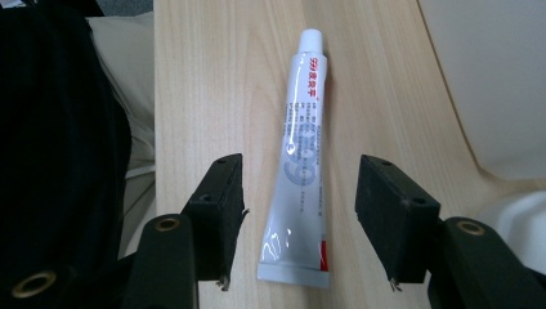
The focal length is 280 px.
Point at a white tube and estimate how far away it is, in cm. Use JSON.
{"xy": [301, 161], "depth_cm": 13.9}
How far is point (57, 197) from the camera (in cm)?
21.5
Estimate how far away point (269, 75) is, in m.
0.176
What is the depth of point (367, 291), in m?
0.135
